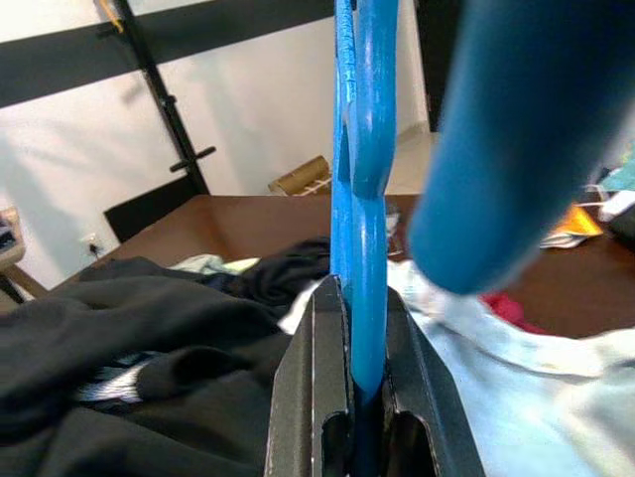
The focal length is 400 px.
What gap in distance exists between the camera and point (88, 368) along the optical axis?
201 mm

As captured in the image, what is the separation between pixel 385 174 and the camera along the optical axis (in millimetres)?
69

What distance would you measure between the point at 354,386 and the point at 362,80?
5.1 cm

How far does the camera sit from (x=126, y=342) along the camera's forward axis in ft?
0.682

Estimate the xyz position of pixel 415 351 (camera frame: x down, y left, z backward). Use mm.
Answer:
(22, -19, -75)

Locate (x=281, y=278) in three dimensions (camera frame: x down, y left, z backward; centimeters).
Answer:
(3.8, 2.7, -33.2)

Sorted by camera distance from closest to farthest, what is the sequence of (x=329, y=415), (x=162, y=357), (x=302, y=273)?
(x=329, y=415), (x=162, y=357), (x=302, y=273)

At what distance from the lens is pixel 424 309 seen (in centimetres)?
27.1

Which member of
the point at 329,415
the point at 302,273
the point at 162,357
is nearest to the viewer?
the point at 329,415

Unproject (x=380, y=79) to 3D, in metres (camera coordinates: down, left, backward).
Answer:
(-0.025, -0.011, -0.065)

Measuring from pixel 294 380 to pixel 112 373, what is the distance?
6.70 inches

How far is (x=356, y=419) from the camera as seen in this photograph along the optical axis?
0.067 m

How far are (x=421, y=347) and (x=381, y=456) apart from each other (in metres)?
0.020

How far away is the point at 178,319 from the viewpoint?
0.715ft

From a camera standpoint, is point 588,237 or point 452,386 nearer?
point 452,386

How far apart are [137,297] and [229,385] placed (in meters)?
0.087

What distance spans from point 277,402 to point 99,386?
0.571ft

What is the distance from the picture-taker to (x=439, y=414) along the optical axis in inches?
2.55

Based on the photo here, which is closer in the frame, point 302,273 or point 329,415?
point 329,415

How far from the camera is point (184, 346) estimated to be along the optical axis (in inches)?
8.44

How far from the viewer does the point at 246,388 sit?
0.190 m

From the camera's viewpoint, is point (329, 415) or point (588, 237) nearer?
point (329, 415)
